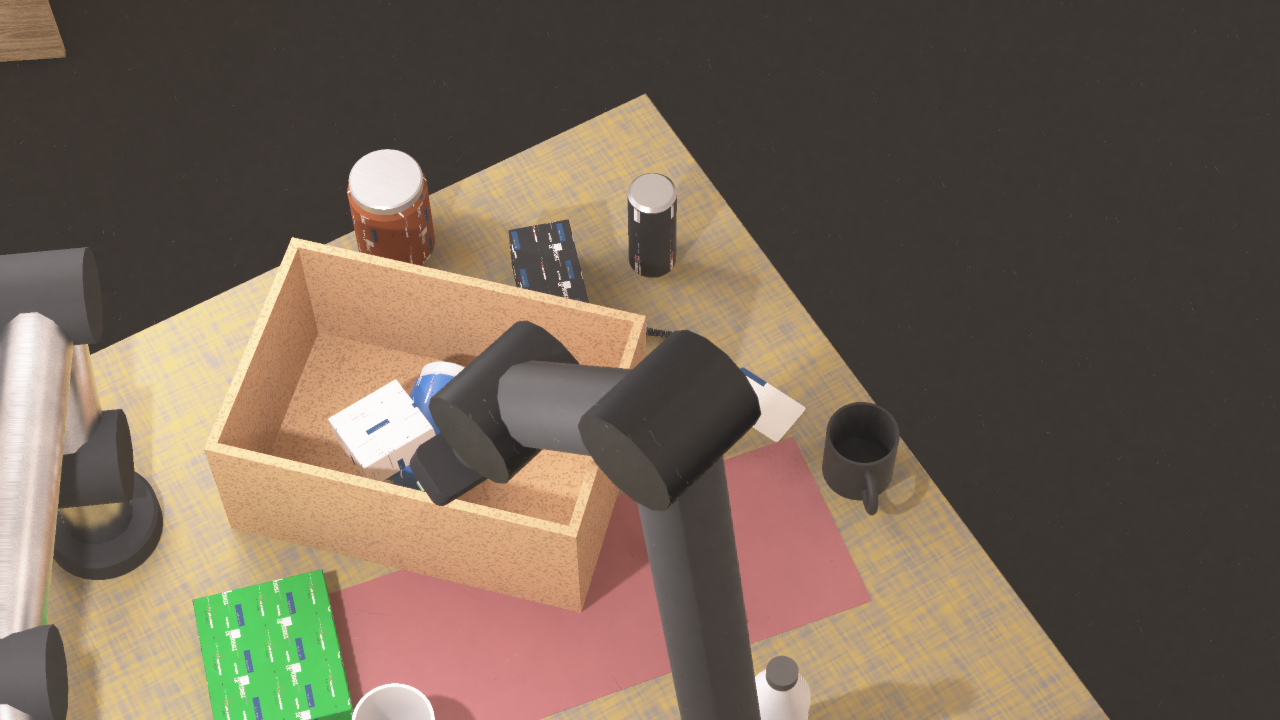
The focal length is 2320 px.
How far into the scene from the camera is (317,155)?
3710 mm

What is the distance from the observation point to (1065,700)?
2.32 meters

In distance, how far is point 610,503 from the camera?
2.40 meters

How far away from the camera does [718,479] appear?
1664mm

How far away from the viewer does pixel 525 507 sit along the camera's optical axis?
242.8 cm

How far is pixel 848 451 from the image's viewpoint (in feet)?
8.07

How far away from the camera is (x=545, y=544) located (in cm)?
225.4

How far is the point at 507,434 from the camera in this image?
1762mm

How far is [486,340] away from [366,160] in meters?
0.24

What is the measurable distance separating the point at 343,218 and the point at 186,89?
1.231 feet

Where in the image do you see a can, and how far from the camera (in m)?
(652,224), 2.486 m

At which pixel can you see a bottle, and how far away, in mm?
[782, 691], 2140 mm

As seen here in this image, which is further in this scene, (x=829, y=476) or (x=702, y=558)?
(x=829, y=476)

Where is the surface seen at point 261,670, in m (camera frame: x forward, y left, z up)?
(2.292, 0.374, -0.307)

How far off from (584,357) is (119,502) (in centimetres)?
50.0

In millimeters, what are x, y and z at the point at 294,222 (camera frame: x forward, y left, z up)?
(3642, 543, 216)

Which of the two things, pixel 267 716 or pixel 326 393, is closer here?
pixel 267 716

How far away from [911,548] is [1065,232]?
1.34m

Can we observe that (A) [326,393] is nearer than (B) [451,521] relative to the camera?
No
